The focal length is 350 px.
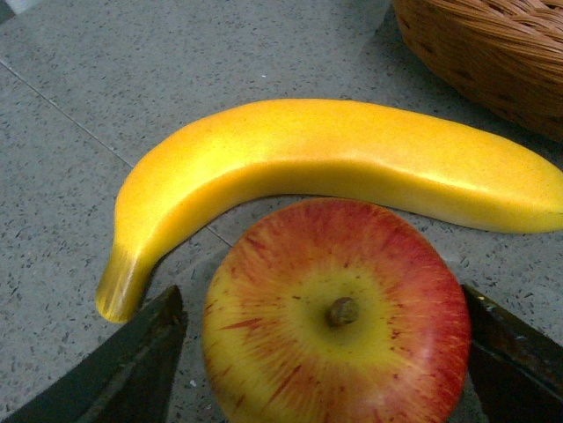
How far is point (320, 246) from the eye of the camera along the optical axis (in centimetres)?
8.6

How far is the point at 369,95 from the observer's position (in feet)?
0.649

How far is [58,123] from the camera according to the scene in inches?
8.07

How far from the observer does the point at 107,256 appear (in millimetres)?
162

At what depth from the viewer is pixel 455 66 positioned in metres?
0.170

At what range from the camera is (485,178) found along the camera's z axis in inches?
5.14

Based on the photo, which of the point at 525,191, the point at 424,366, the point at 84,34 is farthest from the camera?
the point at 84,34

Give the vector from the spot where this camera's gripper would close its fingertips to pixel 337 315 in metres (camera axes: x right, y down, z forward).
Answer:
(0.004, 0.001, -0.024)

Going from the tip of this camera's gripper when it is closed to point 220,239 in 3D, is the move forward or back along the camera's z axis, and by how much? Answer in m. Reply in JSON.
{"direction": "forward", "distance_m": 0.060}

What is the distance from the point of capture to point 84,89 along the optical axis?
218mm

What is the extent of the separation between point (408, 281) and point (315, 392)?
1.27 inches

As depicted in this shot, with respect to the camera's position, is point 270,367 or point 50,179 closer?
point 270,367

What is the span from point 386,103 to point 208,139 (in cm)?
10.7

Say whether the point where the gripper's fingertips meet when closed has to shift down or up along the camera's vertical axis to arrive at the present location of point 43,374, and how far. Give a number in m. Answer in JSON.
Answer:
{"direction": "down", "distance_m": 0.042}

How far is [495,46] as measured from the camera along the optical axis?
0.413 ft

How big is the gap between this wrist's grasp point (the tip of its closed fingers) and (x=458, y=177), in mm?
74

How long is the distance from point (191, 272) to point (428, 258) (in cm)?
10.5

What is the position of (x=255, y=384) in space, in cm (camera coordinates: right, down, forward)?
(-0.5, 3.5, 7.4)

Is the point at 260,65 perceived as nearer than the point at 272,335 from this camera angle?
No

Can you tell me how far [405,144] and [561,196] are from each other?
6.0 centimetres

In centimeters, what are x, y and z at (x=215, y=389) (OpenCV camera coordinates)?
(-1.5, 3.9, 8.0)

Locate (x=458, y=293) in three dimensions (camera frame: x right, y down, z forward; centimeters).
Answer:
(4.2, 1.8, 8.3)

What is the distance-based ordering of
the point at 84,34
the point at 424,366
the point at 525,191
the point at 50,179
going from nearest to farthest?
the point at 424,366, the point at 525,191, the point at 50,179, the point at 84,34

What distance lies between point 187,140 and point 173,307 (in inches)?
3.06

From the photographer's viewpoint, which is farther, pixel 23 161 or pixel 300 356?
pixel 23 161

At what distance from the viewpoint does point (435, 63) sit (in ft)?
0.604
